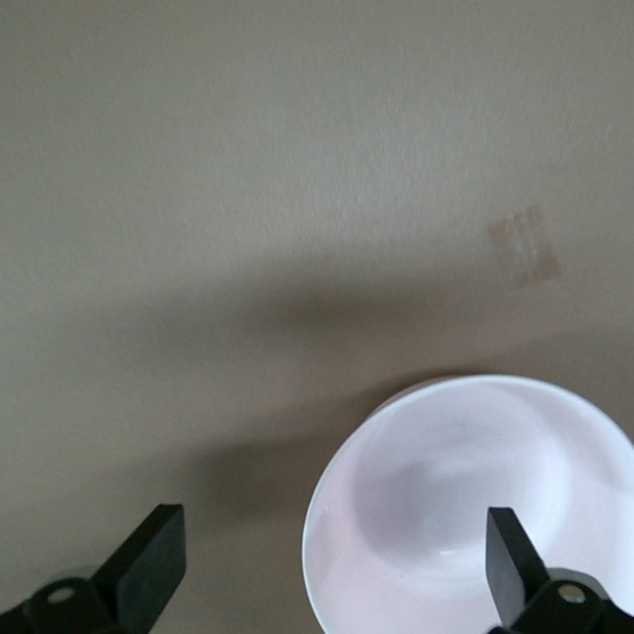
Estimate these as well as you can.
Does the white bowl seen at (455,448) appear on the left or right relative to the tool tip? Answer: right
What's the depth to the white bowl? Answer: 20.9 cm
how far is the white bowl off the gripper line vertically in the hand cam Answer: 0.7 cm up
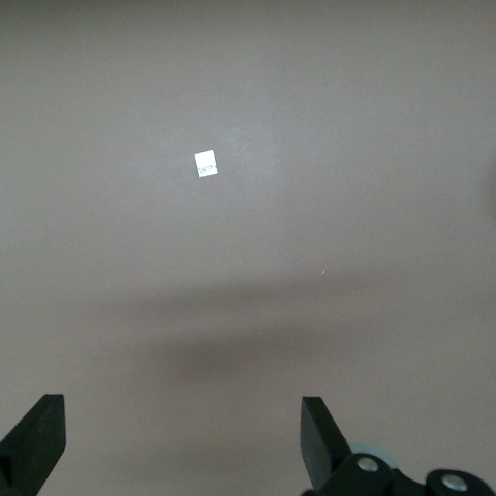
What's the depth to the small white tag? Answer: 51.5 cm
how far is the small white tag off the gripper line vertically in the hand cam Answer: 15.0 cm up
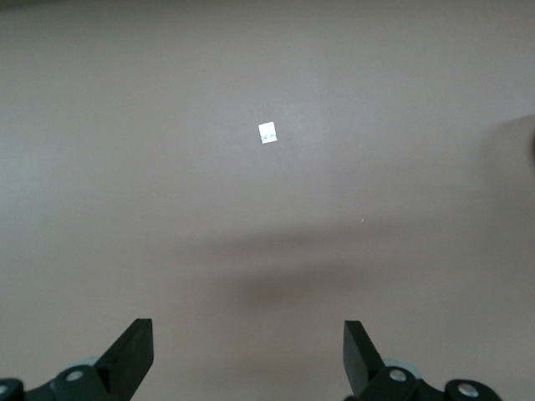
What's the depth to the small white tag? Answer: 51.6 cm
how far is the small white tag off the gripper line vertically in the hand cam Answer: 14.2 cm up
